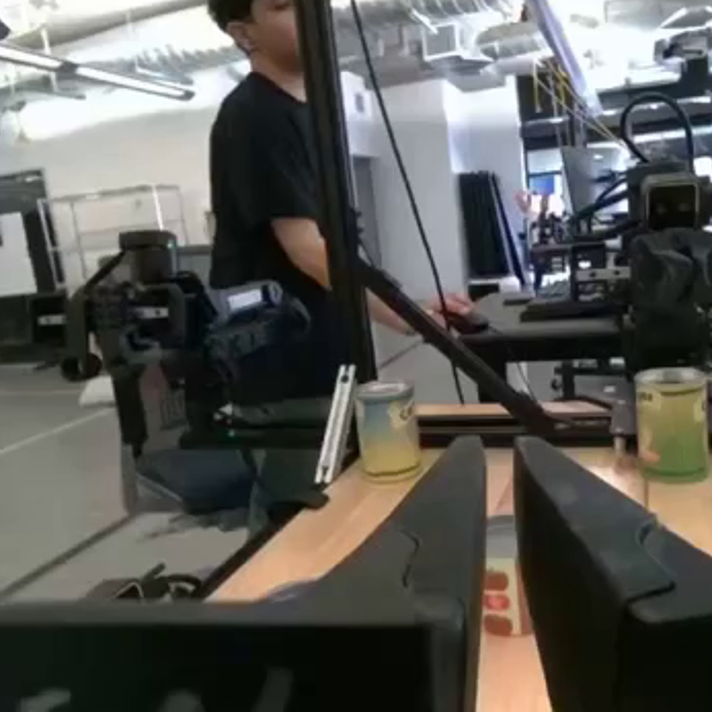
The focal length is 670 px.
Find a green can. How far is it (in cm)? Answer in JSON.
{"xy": [674, 448], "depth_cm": 63.2}
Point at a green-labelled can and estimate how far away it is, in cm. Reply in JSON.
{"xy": [386, 401], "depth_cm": 70.7}
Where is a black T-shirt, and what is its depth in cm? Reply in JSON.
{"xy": [263, 144], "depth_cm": 100.5}
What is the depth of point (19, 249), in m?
4.412
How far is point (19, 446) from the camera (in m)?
3.892
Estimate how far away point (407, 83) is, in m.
4.237
